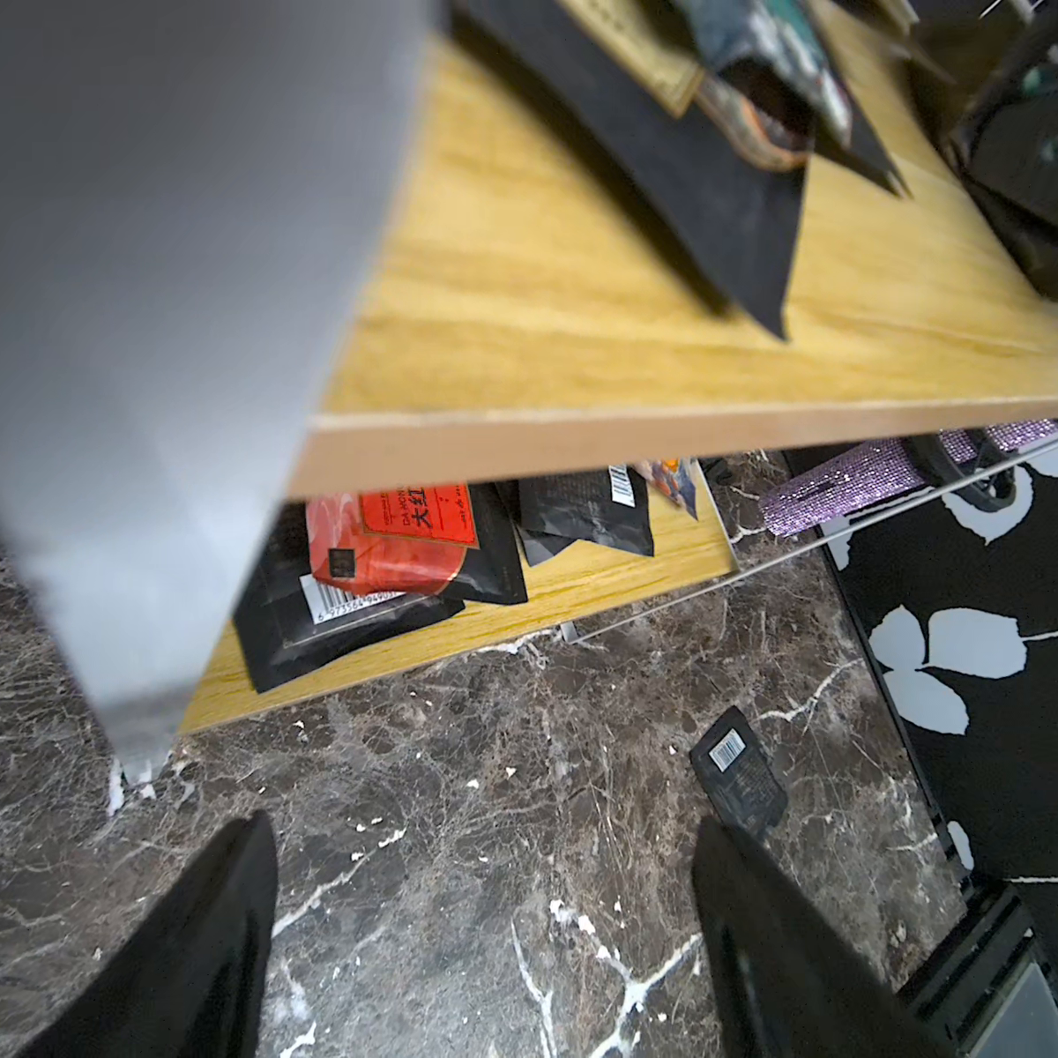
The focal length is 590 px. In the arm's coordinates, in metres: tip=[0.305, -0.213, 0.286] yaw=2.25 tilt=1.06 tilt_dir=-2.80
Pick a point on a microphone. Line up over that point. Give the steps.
Microphone: pixel (867, 475)
Spot straight below the gripper: (235, 857)
Error right in the picture ~ 0.332 m
Error up in the picture ~ 0.212 m
Picture right, in the arm's axes = (cos(yaw), sin(yaw)) = (cos(2.25), sin(2.25)) = (-0.628, 0.778)
Picture up, in the arm's axes = (-sin(yaw), cos(yaw)) = (-0.778, -0.628)
Move = error right * picture right + error up * picture up = 0.332 * (-0.628, 0.778) + 0.212 * (-0.778, -0.628) = (-0.373, 0.125) m
New position = tip + move = (0.305, -0.213) + (-0.373, 0.125) = (-0.068, -0.088) m
Length of the move = sqrt((-0.373)**2 + 0.125**2) = 0.393 m
Lined up before moving (within 0.02 m)? 0.393 >= 0.02, so no
